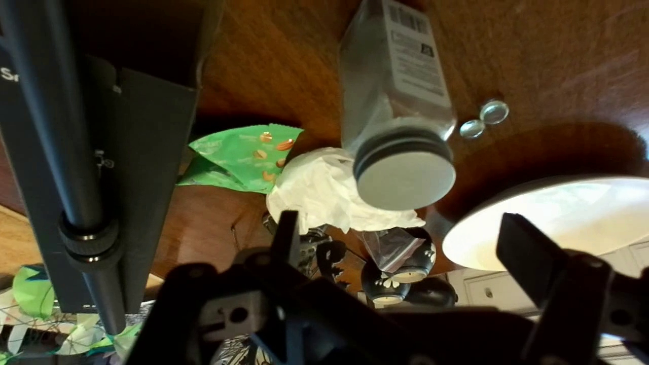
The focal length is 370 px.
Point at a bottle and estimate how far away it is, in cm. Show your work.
Location: (370, 102)
Edge pixels: (342, 107), (451, 102)
Apparent span = sqrt((451 - 342)**2 + (107 - 102)**2) = 109 px
Actual span ~ 5.2 cm
Distance = focal length * actual span / apparent span = 370 * 5.2 / 109 = 17.7 cm
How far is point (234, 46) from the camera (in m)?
0.226
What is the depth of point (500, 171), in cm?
34.5
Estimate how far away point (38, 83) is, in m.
0.128
